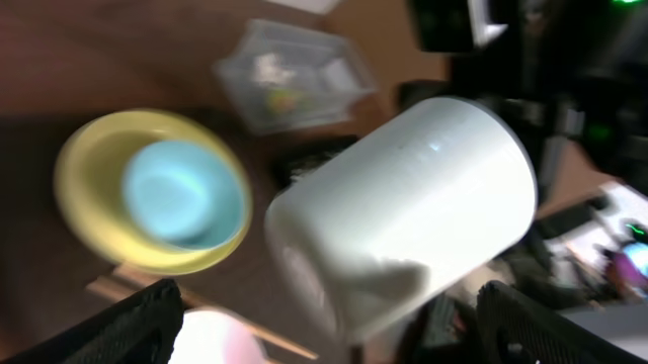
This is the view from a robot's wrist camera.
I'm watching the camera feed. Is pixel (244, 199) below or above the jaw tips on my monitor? Pixel (244, 199) appears above the jaw tips in the picture.
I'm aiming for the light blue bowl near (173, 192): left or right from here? Pretty sure it's left.
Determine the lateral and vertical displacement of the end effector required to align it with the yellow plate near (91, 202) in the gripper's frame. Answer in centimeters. Go 20.9 cm left and 7.2 cm down.
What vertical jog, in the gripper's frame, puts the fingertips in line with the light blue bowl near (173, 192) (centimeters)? It's 9.5 cm down in the gripper's frame.
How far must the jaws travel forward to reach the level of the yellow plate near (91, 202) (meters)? 0.181 m more.
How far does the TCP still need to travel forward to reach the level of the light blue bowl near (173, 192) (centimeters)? 24.5 cm along the approach axis.
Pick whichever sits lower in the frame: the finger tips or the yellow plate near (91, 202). The finger tips are lower in the frame.
